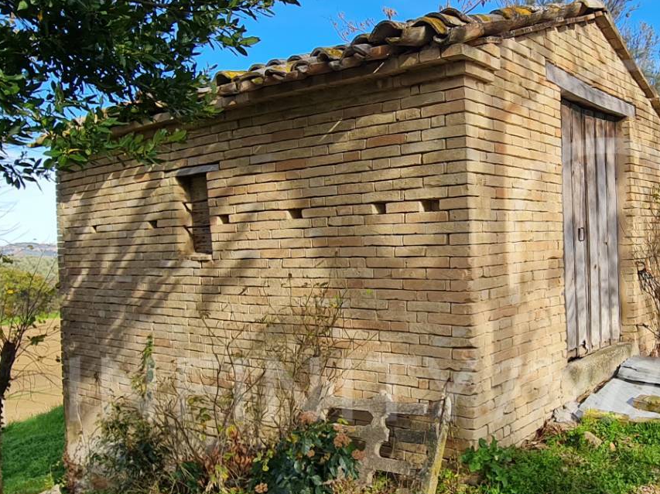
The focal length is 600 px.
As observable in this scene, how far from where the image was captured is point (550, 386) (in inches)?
196

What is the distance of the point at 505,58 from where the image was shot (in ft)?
15.0

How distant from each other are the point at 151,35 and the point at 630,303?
5579mm

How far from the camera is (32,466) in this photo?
11.7m

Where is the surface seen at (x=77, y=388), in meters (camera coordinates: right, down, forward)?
(-3.00, 1.79, 8.36)

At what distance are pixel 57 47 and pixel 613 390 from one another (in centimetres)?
526

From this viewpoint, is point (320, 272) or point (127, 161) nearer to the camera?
point (320, 272)

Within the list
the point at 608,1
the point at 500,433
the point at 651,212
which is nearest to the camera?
the point at 500,433

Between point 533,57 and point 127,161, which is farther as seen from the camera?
point 127,161

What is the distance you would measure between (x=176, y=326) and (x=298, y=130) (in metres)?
2.62

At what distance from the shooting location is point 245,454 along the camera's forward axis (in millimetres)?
5076

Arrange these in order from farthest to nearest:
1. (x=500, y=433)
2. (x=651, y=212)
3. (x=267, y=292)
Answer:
(x=651, y=212) → (x=267, y=292) → (x=500, y=433)

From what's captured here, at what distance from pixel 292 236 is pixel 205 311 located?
1478 millimetres

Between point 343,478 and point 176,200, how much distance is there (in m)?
3.53

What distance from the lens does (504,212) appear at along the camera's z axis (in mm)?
4423

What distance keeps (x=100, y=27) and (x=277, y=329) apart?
3.00m

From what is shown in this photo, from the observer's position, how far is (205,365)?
20.5ft

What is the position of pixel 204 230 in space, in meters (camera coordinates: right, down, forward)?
(-1.19, -0.16, 6.63)

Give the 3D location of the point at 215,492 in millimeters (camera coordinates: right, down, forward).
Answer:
(-832, 1943, 5002)

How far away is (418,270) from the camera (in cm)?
441

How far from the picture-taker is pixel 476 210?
414cm

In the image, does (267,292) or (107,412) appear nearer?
(267,292)

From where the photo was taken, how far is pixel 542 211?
16.2 feet
